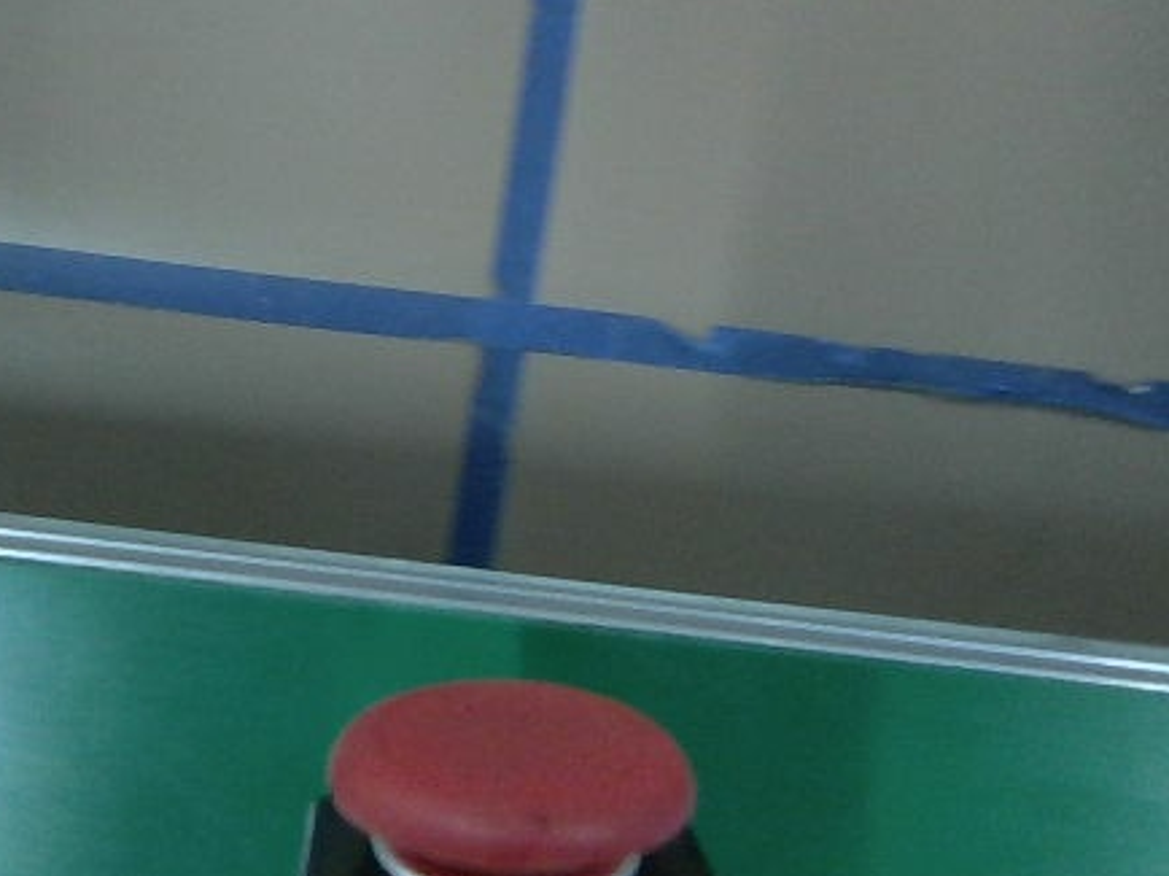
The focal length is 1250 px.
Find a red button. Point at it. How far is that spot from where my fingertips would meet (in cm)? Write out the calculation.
Where the fingertips would meet: at (494, 875), depth ≈ 16.0 cm
Red button: at (510, 777), depth ≈ 13.8 cm
Ahead = object depth - fingertip depth = 13.8 - 16.0 = -2.2 cm
Right of the fingertips ≈ 0.0 cm
Down from the fingertips ≈ -1.9 cm
Total distance = sqrt(ahead^2 + right^2 + down^2) = sqrt((-2.2)^2 + 0.0^2 + (-1.9)^2) = 2.9 cm
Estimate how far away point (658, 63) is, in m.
0.254
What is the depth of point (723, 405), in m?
0.262
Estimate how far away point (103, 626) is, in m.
0.200
